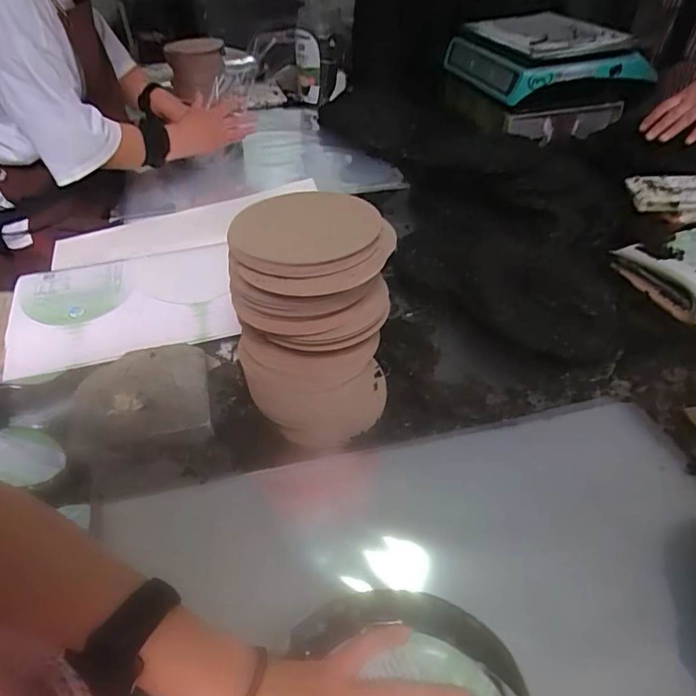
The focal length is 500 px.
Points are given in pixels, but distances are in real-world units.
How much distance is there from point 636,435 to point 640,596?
0.169 metres

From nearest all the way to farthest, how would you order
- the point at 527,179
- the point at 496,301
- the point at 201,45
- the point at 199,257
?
the point at 496,301 → the point at 199,257 → the point at 527,179 → the point at 201,45

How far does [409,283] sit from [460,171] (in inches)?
10.07

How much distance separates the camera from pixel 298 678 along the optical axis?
30.9 cm

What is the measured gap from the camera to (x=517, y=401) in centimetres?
59.6

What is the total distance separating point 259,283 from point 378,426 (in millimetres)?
225

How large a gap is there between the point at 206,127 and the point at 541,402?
0.831 meters

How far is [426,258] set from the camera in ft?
2.524

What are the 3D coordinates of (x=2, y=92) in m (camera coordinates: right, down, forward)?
(-0.543, -0.401, 0.770)

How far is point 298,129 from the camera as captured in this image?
1222 mm

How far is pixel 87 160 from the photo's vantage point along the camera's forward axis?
80.9cm

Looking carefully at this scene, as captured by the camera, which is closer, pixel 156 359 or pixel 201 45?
pixel 156 359

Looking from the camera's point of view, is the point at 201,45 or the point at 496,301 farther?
the point at 201,45

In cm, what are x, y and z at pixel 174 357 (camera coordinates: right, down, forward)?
(-21.4, 1.2, 60.4)

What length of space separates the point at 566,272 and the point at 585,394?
0.186 meters

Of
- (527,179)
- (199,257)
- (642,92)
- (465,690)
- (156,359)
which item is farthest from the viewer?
(642,92)

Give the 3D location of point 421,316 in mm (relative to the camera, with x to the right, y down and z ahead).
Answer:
(101, -44, 715)

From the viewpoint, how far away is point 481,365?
2.076 ft

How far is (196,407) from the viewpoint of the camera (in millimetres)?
546

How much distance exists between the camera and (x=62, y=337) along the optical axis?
613 millimetres

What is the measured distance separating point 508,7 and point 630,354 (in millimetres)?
1153

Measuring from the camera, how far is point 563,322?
0.640m

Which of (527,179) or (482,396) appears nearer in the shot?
(482,396)
